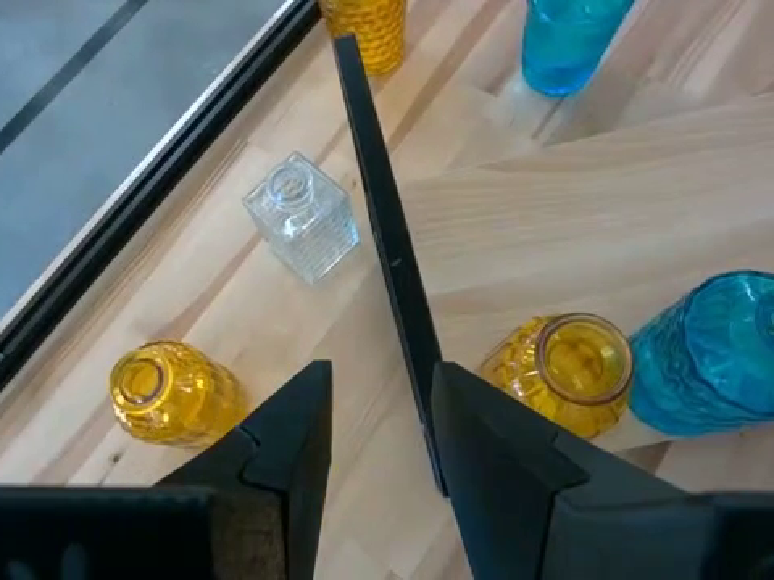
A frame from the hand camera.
Camera view: the small amber vase at pixel column 558, row 364 left or right of the gripper? For the small amber vase at pixel column 558, row 364, it's right.
Is the yellow vase at pixel column 174, row 393 on the left or right of the gripper as seen in the photo? Hmm, left.
What is the vertical displacement of the yellow vase at pixel column 174, row 393 from the gripper axis in the gripper's own frame? Answer in m. 0.093m down in the tool frame.
